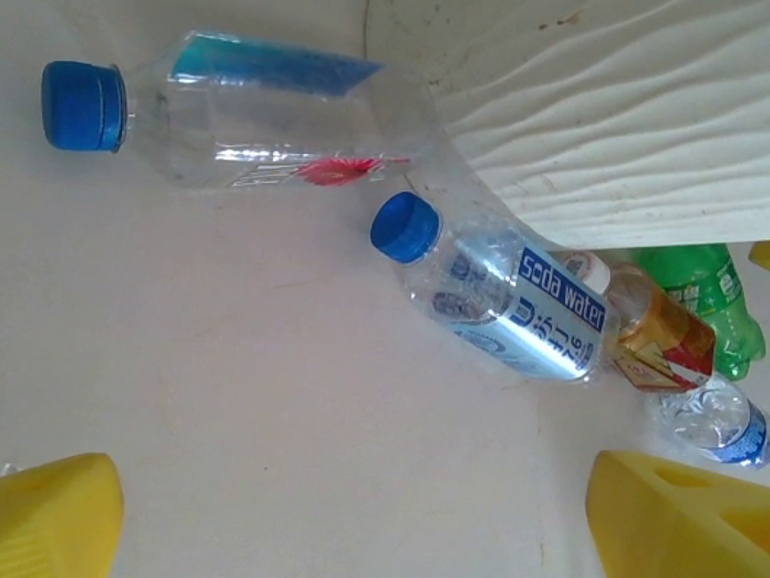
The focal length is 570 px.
Question: Of the blue-capped bottle at <477, 273> and the green bottle at <699, 278>, is the blue-capped bottle at <477, 273> the one that isn't nearer the camera?
Answer: No

Question: Dragging the mouse pointer from the blue-capped bottle at <477, 273> to the green bottle at <699, 278> in this image, which way would it move, left or right?
Answer: Right

Question: As the camera sees it, on which side, right or left, is the blue-capped bottle at <477, 273> free to be touched without a sideways swipe also catching the green bottle at <699, 278>?
Answer: Left

